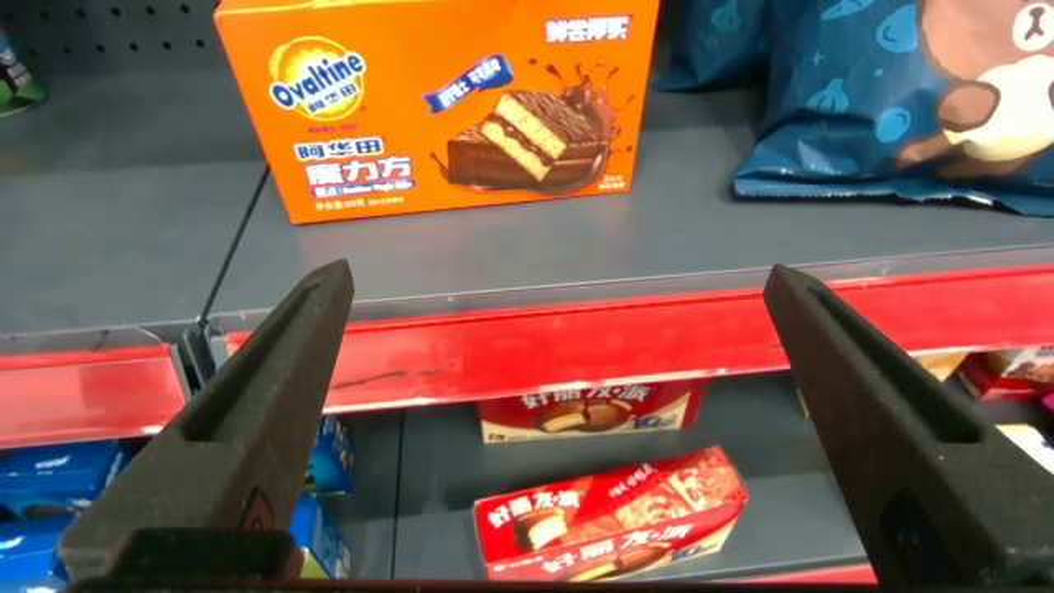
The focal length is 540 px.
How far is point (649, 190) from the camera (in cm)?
33.1
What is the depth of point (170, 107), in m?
0.402
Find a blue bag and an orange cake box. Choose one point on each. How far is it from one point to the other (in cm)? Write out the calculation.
Blue bag: at (909, 116), depth: about 28.0 cm
Orange cake box: at (433, 104), depth: about 27.7 cm
Offset across the image: about 24.8 cm
Depth offset = 28.0 - 27.7 = 0.3 cm
Total distance = sqrt(offset across the image^2 + depth offset^2) = sqrt(24.8^2 + 0.3^2) = 24.8 cm
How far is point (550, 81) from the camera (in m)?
0.280
